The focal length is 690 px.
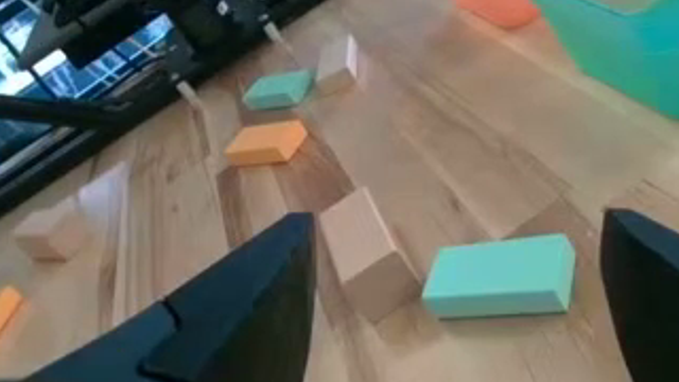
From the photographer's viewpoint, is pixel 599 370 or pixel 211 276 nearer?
pixel 211 276

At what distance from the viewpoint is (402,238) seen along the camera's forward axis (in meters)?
0.366

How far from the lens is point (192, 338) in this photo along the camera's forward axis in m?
0.069

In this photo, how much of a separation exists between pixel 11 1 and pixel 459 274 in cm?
335.0

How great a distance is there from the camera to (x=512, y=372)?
0.881 ft

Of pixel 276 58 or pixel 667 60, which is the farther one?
pixel 276 58

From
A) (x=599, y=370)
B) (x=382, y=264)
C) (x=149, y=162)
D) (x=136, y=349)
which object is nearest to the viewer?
(x=136, y=349)

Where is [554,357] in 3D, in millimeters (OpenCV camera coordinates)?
(82, 63, 263)

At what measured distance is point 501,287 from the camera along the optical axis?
0.281 m

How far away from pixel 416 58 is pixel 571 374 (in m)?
0.314

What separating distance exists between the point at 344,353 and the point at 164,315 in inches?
10.28

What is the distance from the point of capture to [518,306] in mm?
280

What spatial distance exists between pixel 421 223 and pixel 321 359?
0.282 ft

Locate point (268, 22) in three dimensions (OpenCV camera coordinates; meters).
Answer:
(-0.074, -0.181, 0.733)

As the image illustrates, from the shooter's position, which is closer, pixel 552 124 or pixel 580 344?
pixel 580 344

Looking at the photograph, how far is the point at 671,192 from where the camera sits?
287 millimetres

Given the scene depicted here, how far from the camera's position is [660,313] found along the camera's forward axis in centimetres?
8.5

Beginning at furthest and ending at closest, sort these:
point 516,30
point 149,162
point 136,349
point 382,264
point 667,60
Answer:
point 149,162
point 516,30
point 382,264
point 667,60
point 136,349

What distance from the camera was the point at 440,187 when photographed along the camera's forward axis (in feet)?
1.248

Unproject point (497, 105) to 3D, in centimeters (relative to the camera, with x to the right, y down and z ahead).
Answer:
(9.7, -5.2, 41.1)

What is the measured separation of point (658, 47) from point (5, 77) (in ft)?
12.540

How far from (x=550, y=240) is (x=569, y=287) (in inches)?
0.81

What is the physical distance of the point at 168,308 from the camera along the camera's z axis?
7.6 centimetres
